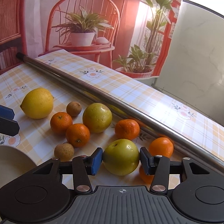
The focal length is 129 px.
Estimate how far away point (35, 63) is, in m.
0.329
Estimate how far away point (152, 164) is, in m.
0.098
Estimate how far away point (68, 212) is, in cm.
4.0
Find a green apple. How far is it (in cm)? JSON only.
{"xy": [121, 157], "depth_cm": 12.3}
